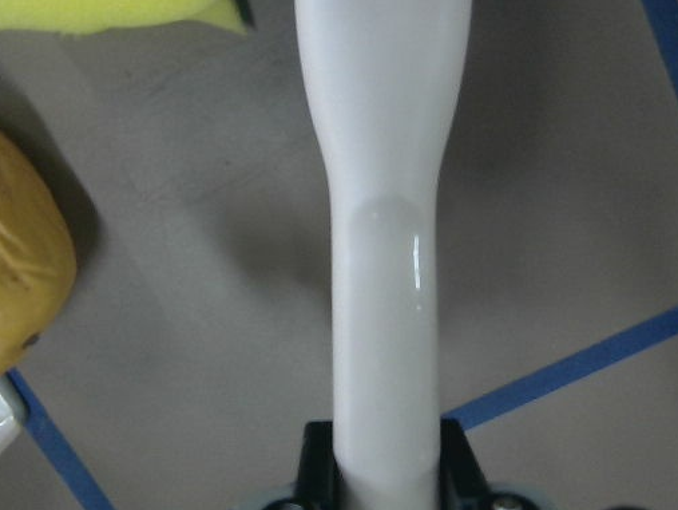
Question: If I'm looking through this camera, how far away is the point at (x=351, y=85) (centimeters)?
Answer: Roughly 13.7 centimeters

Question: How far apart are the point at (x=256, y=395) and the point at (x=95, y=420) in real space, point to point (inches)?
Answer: Roughly 2.3 inches

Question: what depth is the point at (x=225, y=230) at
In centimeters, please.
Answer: Roughly 19.9 centimeters

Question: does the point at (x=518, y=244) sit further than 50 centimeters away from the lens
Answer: No

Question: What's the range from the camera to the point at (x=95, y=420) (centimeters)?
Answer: Roughly 21.9 centimeters

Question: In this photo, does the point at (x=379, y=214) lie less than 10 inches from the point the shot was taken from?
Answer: Yes

